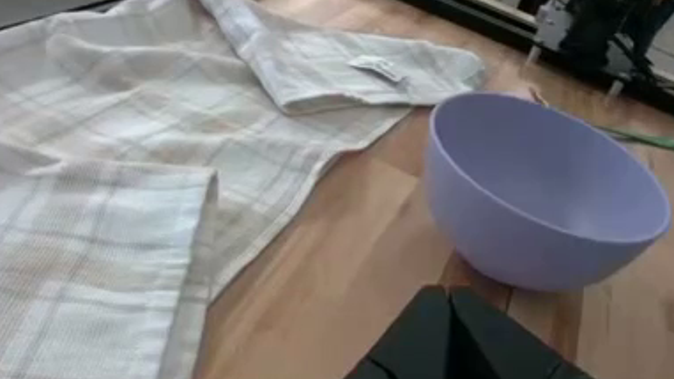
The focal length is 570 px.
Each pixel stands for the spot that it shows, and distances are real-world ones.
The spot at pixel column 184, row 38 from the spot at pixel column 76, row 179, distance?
20.7 centimetres

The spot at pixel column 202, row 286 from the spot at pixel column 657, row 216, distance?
25.4 centimetres

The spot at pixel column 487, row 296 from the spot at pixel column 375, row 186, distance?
11.3 centimetres

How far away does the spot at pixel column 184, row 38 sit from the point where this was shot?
48.5 centimetres

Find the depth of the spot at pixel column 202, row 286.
28.2 centimetres

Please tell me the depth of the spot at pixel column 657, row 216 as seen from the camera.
31.4 centimetres

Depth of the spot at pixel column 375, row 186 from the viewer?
39.9 centimetres

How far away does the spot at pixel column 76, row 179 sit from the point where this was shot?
31.5 centimetres

